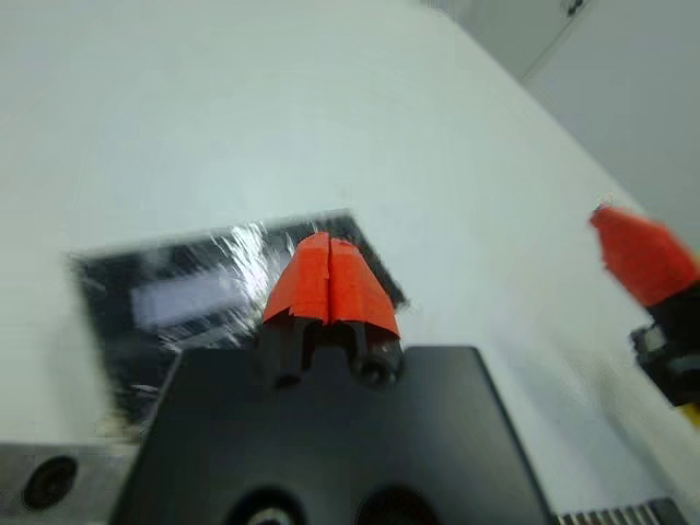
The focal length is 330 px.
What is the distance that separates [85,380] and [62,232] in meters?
0.06

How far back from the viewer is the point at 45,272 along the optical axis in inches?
4.41

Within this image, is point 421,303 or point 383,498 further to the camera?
point 421,303

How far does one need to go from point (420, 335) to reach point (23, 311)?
0.17 m

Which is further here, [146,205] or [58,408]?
[146,205]

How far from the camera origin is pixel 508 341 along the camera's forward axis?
22.2 centimetres

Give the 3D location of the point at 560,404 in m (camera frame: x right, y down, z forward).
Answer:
(0.150, 0.084, 0.212)

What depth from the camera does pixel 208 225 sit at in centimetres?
15.6

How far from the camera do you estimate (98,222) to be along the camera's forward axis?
13.1 centimetres

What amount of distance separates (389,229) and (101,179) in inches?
6.56

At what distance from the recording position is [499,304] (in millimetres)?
243

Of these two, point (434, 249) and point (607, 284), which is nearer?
point (434, 249)

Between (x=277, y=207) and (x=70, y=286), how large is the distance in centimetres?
10.4

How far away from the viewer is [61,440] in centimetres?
9.0

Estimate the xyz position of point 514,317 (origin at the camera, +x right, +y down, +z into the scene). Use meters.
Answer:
(0.138, 0.032, 0.244)

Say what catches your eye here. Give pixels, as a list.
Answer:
- foil (249, 268)

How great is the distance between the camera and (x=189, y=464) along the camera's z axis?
4.4 cm

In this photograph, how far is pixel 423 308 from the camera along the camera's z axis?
0.652 feet
